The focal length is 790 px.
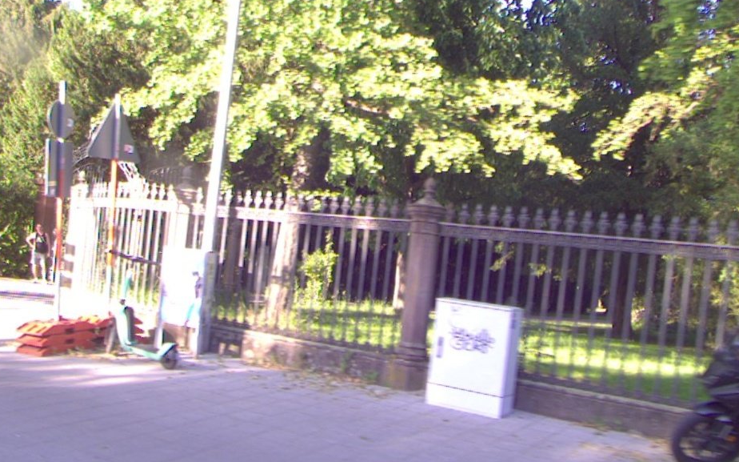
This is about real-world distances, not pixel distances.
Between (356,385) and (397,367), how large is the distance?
515 millimetres

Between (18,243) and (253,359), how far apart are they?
17743mm

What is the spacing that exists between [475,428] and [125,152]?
5.76 meters

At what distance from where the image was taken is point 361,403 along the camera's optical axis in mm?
7677

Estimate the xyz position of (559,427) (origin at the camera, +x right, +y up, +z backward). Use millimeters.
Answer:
(1802, -1791, -7389)

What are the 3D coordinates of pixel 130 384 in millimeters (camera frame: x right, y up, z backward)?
(-2366, -1471, -7726)

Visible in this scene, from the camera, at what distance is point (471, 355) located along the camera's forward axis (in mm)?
7654

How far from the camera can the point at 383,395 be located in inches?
319

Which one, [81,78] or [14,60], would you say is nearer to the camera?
[81,78]

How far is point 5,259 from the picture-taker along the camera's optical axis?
24.3 meters

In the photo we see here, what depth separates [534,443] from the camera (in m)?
6.64

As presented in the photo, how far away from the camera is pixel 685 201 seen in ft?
84.4

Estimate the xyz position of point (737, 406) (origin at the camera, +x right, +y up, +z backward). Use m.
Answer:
(2.69, -1.23, -5.71)

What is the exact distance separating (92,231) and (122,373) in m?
4.36

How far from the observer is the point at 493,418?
24.5ft

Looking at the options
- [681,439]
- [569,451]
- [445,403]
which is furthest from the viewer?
[445,403]

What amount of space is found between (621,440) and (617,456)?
626 mm

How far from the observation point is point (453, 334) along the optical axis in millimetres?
7742

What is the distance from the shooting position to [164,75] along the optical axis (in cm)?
1201

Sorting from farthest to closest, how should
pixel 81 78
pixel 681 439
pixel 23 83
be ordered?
1. pixel 23 83
2. pixel 81 78
3. pixel 681 439

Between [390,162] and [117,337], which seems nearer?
[117,337]

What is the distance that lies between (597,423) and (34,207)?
859 inches
